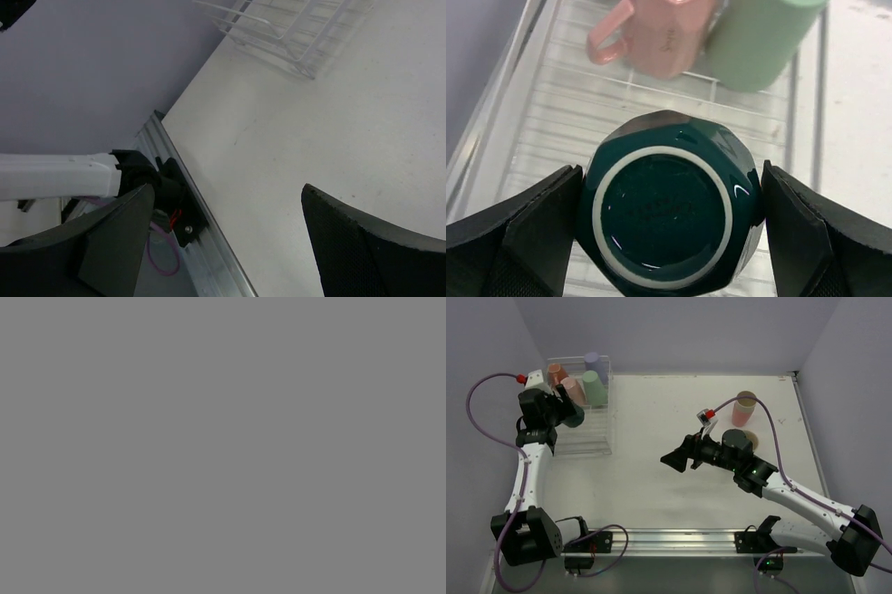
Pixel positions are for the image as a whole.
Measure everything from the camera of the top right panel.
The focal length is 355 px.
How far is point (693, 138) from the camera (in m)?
0.124
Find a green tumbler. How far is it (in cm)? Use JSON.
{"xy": [769, 17], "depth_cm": 26.7}
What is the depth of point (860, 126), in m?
0.429
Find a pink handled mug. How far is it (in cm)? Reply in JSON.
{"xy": [666, 4], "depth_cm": 25.7}
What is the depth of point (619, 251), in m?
0.119
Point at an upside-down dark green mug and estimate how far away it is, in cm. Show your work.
Location: (666, 176)
Endpoints: (577, 224), (759, 186)
Apparent size = √((759 − 577)² + (224 − 186)²) = 186 px
Real size ≈ 6.6 cm
Depth = focal length × real size / apparent size = 355 × 6.6 / 186 = 12.6 cm
